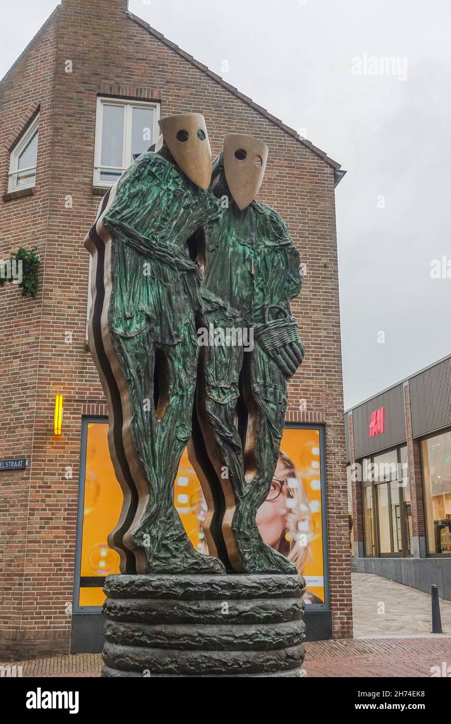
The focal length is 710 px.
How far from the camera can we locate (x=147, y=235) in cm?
481

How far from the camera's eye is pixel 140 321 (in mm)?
4668

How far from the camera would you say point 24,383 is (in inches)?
441

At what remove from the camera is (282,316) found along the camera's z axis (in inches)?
207

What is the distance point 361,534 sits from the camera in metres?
27.3

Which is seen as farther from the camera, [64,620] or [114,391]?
[64,620]

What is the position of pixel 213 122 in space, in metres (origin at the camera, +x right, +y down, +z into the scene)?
(-0.22, -4.30, 12.85)

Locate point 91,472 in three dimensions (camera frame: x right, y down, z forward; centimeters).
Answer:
(-207, 170, 1105)

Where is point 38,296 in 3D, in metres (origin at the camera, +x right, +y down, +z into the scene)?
(-3.02, -1.06, 11.52)

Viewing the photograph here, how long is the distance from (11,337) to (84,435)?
6.65ft

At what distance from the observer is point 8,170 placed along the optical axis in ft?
41.8

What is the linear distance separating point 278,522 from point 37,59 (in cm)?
913

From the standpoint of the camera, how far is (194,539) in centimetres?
1097

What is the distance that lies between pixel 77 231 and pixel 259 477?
26.1 feet

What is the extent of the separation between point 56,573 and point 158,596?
6.87m

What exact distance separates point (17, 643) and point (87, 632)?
973 millimetres

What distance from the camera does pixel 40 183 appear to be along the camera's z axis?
12.1m

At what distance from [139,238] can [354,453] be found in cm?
2498

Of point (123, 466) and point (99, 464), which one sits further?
point (99, 464)

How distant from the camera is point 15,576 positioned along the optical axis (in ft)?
34.3
